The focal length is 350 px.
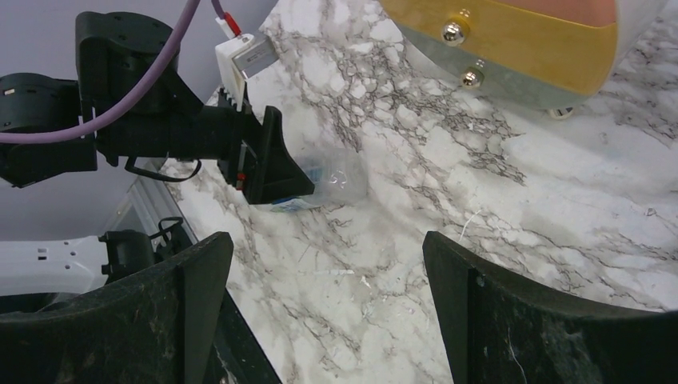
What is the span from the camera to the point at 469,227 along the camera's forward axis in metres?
0.378

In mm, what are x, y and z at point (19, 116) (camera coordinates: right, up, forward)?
(-237, 57, 252)

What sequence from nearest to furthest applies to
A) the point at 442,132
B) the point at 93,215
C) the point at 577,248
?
the point at 577,248 → the point at 442,132 → the point at 93,215

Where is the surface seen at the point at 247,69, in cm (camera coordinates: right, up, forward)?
(-8.9, 11.8, 32.6)

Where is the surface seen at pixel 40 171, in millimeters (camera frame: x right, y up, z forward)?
(-246, 19, 279)

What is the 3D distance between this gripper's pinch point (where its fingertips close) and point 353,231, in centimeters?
30.2

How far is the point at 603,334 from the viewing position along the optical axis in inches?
1.92

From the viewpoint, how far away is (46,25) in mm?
503

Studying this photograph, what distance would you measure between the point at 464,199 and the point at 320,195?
0.606 feet

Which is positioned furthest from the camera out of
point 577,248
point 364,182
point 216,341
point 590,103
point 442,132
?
point 216,341

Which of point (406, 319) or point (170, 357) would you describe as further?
point (406, 319)

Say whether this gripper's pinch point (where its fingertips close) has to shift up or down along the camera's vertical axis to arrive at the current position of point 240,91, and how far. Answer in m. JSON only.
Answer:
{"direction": "up", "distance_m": 0.117}

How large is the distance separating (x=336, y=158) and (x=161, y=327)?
0.409 metres

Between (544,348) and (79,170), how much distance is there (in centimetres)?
35.0

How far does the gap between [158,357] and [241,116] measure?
0.918 feet

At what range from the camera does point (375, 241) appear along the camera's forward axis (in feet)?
1.413

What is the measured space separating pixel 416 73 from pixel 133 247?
0.455 metres

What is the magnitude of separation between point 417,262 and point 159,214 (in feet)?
1.701

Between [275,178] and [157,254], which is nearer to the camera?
[275,178]

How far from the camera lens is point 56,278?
407 millimetres

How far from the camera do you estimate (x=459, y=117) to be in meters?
0.415

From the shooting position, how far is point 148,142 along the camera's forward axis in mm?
315

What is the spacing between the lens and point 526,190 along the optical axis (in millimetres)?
359

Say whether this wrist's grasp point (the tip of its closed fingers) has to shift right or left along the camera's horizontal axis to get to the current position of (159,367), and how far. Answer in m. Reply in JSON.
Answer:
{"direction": "left", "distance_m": 0.041}

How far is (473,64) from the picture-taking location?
1.126 ft

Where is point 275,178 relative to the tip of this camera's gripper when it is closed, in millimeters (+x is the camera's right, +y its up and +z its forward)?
(-64, 35, 223)

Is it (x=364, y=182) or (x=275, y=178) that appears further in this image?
(x=364, y=182)
